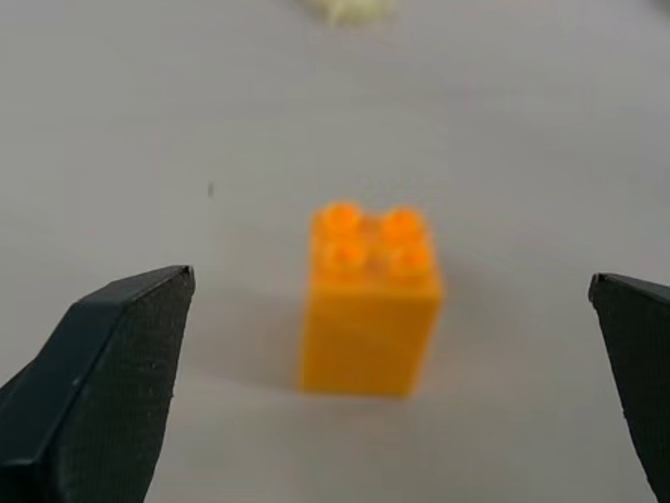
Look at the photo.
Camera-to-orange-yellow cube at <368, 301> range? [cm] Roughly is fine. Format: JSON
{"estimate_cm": 14}
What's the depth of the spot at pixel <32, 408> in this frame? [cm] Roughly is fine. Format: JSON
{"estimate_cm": 6}
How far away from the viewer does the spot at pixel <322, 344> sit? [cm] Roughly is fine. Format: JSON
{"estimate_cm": 14}
